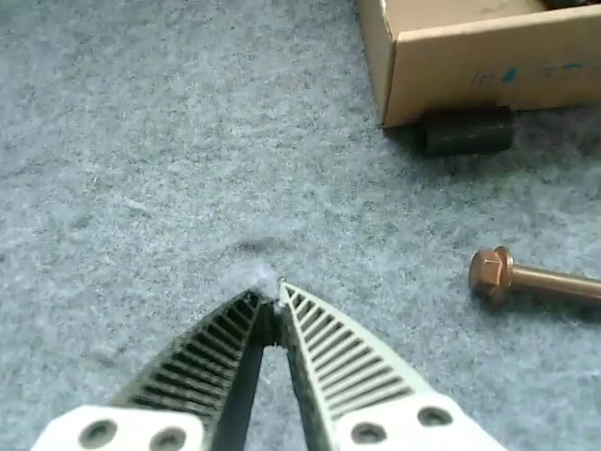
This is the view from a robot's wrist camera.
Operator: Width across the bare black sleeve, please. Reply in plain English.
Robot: Maybe 1.8 centimetres.
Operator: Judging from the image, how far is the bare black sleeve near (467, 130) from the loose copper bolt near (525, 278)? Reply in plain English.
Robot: My estimate is 6.1 centimetres.
